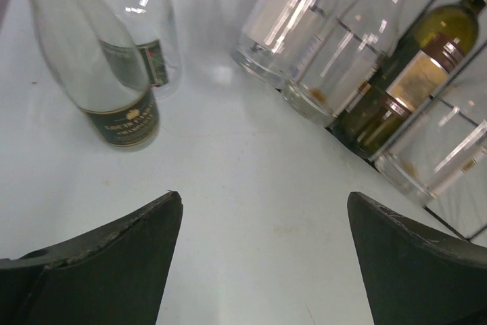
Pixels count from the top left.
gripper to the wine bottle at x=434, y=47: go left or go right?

Easy: right.

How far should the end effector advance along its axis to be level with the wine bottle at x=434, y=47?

Roughly 23.1 cm.

